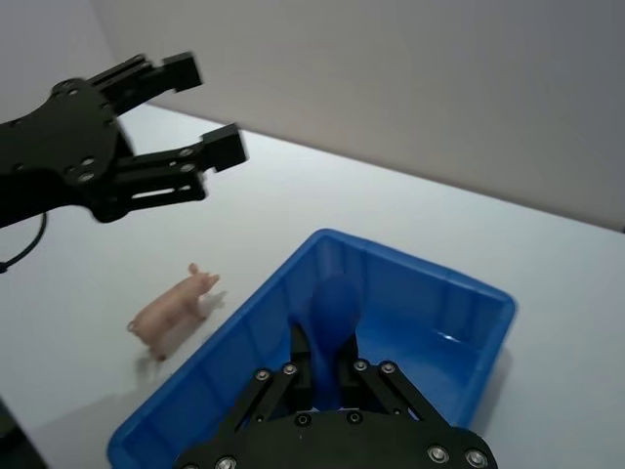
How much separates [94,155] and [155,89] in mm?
73

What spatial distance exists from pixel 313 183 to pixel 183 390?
35.5 centimetres

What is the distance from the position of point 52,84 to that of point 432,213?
2.537 ft

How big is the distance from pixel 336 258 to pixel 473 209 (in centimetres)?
21.2

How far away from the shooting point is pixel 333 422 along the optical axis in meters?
0.11

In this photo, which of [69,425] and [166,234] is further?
[166,234]

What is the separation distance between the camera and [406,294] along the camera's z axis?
34.0 cm

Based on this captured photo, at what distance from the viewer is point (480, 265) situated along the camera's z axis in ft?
1.33

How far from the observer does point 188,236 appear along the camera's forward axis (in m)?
0.49

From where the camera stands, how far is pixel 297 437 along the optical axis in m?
0.11

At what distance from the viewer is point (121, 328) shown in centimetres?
39.1

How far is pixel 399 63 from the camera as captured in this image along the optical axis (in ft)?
1.55

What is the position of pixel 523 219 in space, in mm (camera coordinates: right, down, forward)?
(251, -19, 450)

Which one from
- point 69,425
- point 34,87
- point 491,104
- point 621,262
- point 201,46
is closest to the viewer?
point 69,425

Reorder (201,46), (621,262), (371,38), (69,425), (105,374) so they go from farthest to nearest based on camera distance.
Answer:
1. (201,46)
2. (371,38)
3. (621,262)
4. (105,374)
5. (69,425)

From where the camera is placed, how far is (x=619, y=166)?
392 mm

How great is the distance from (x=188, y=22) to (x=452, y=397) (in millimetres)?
676

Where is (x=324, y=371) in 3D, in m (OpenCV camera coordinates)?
(0.005, 0.053, 0.149)

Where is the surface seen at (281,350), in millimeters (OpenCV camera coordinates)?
(-26, 104, 347)

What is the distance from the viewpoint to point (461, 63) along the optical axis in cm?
42.8

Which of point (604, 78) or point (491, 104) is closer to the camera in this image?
point (604, 78)

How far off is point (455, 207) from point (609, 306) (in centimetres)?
18.9

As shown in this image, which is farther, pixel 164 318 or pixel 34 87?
pixel 34 87
